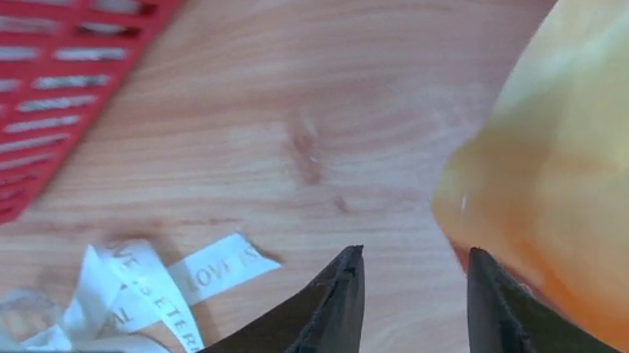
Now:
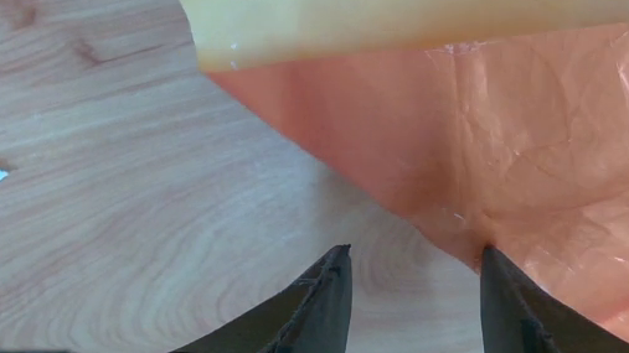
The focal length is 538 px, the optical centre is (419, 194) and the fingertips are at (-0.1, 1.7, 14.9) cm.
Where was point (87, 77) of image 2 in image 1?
[337, 218]
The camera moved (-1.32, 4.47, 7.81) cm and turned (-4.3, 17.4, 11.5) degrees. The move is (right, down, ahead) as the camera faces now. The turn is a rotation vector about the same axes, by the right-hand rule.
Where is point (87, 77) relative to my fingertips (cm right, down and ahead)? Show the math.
Match in image 1: (337, 218)
Lens distortion: small
With the camera's turn undone = (337, 218) rotated by (4.3, -17.4, -11.5) degrees = (160, 213)
Disparity in y = 213 - 77 = 136 px
Pixels from centre = 213 - 194 = 19 px
Depth = (focal length * move down - pixels from centre * move ahead) / disparity = (538 * 4.47 - 19 * 7.81) / 136 = (2404.86 - 148.39) / 136 = 2256.47 / 136 = 16.6 cm
Right of the camera ~ -10.4 cm
Down from the camera ~ -3.7 cm
From the fingertips = (right, down, depth) - fingertips = (-10.4, -3.7, 16.6) - (-0.1, 1.7, 14.9) = (-10.3, -5.4, 1.7) cm
Between the fingers? no
